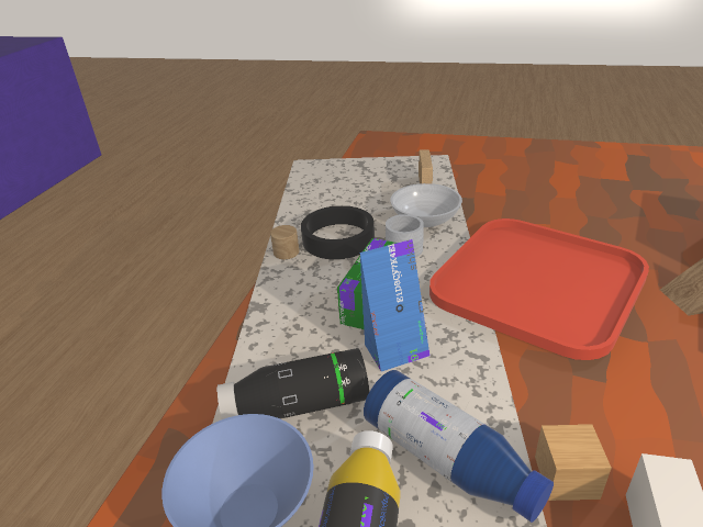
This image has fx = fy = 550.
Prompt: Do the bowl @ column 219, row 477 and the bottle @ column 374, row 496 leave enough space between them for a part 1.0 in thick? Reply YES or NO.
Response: NO.

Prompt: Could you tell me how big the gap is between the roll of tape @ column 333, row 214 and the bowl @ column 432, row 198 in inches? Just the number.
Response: 1.2

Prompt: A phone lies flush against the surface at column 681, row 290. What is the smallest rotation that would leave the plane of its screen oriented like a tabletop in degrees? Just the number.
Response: 40

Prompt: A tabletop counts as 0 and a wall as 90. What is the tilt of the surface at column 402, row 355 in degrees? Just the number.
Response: 70

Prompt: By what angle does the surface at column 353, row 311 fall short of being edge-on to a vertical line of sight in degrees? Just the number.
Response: 0

